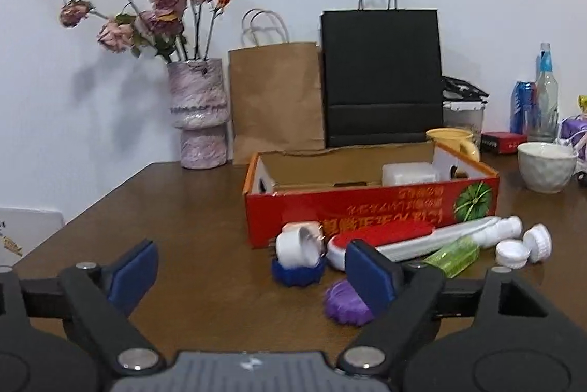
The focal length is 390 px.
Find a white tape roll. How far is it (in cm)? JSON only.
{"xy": [296, 248], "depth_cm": 35.6}
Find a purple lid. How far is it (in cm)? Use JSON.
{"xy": [345, 306], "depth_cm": 29.6}
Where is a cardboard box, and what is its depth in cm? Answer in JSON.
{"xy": [351, 201], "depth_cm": 43.5}
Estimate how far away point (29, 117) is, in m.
1.010
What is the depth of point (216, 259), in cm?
44.0
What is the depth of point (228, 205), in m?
0.615
